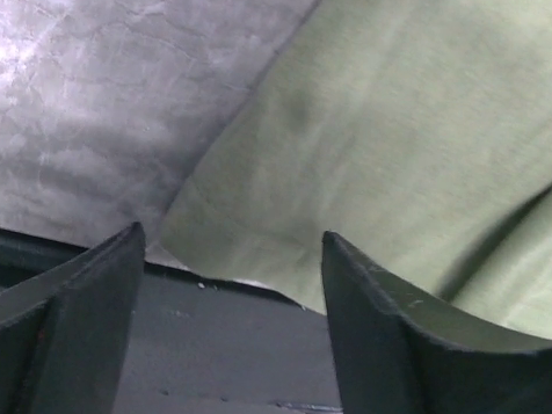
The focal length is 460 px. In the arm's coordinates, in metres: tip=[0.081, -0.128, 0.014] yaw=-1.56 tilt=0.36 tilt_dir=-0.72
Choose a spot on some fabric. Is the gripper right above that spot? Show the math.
Fabric: at (445, 89)
Going straight down, the gripper lands at: (227, 223)
Error right in the picture ≈ 0.069 m
Error up in the picture ≈ 0.044 m
Picture right, in the arm's axes = (cos(yaw), sin(yaw)) = (cos(-1.56), sin(-1.56)) = (0.011, -1.000)
Picture up, in the arm's axes = (-sin(yaw), cos(yaw)) = (1.000, 0.011)
Move = error right * picture right + error up * picture up = 0.069 * (0.011, -1.000) + 0.044 * (1.000, 0.011) = (0.045, -0.069) m
Target = tip + move = (0.081, -0.128) + (0.045, -0.069) = (0.126, -0.197) m
Distance to move = sqrt(0.045^2 + (-0.069)^2) = 0.082 m
Lined up (within 0.02 m)? 0.082 >= 0.02, so no
